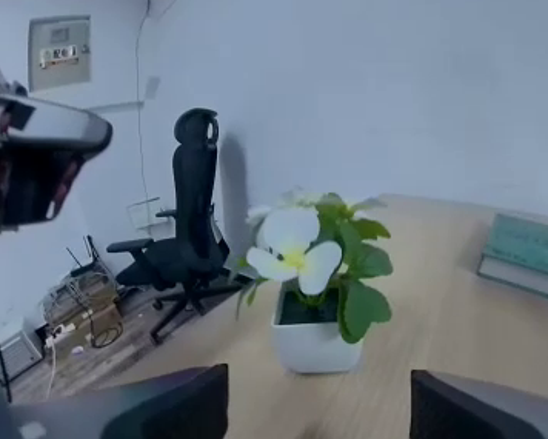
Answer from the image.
If I'm looking through this camera, how far away is the small white pot located at (x=317, y=336)? In millimetres, please. A rough figure will do.
152
What is the direct line distance between the small white pot located at (x=317, y=336) and the surface at (x=316, y=97)? In millimetres, please. A rough figure will do.
950
Estimate the real-world distance between the surface at (x=324, y=327) and the surface at (x=356, y=136). In millimetres, please. A rough figure will do.
829
How far back from the lens is the surface at (x=356, y=136)? In millimetres, please. A rough figure will do.
830
What distance is there between the surface at (x=171, y=274) and the surface at (x=333, y=188)? In millimetres, please. A rough figure will do.
883
Taking depth into account, what's the distance between the surface at (x=325, y=410) and the surface at (x=136, y=177)? In millimetres, please. A rough figure will do.
2050
